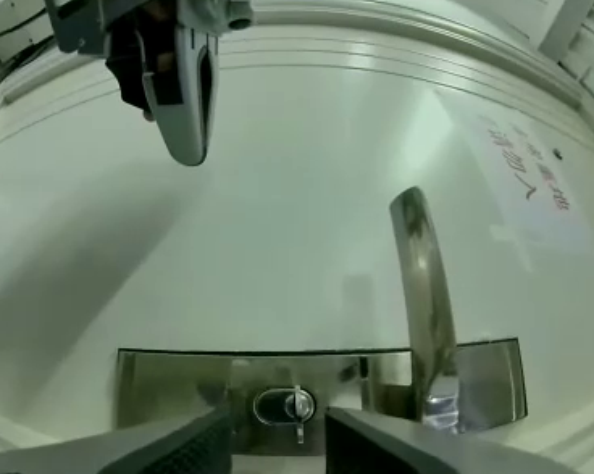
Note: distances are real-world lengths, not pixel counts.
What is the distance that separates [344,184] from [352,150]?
0.181ft

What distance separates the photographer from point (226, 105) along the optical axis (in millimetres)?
316

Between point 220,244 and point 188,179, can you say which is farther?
point 188,179

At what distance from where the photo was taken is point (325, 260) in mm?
202

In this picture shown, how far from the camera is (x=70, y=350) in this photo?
0.143 m

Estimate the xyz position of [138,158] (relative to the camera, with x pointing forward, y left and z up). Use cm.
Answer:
(26.1, 18.5, 10.2)

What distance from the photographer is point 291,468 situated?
11.2cm

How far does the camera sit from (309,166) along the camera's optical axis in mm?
257

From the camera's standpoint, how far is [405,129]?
30.9 centimetres

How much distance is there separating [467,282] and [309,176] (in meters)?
0.181

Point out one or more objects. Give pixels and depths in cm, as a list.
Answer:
- white panelled door (288, 181): 24.5 cm
- brushed-steel lock plate (175, 373): 14.2 cm
- small metal key (297, 408): 13.2 cm
- silver lever handle (417, 276): 12.9 cm

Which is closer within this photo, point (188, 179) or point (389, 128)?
point (188, 179)

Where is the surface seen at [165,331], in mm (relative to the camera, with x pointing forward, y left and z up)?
(162, 102, -70)

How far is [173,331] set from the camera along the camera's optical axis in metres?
0.162

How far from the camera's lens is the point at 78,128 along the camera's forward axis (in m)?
0.311

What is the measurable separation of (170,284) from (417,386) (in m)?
0.191

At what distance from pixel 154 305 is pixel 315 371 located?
138mm

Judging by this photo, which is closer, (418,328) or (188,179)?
(418,328)
